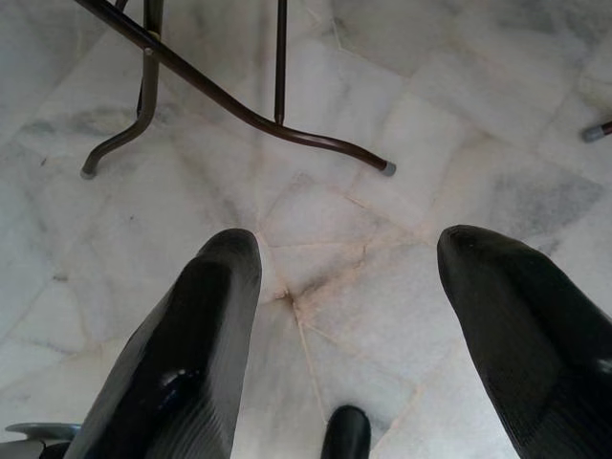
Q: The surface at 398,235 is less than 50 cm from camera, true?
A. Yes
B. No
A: B. No
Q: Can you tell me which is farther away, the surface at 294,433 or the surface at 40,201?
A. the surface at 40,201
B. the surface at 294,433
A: A. the surface at 40,201
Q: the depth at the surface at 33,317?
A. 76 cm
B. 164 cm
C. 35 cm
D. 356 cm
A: A. 76 cm
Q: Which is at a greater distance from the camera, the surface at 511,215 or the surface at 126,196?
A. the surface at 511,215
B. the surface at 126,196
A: B. the surface at 126,196
